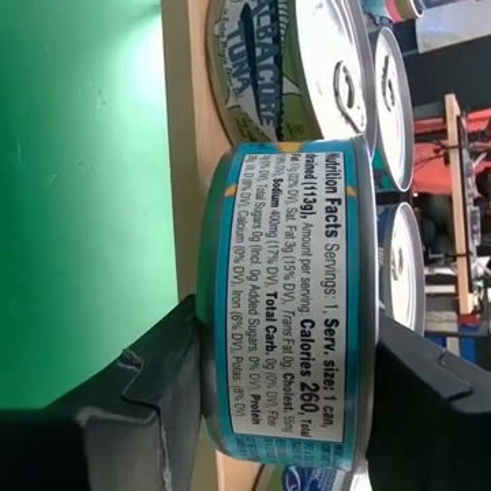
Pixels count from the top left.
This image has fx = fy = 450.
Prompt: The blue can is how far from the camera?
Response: Estimated at 0.081 m.

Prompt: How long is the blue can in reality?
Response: I'd say 0.068 m.

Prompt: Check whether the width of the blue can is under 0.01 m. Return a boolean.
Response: False

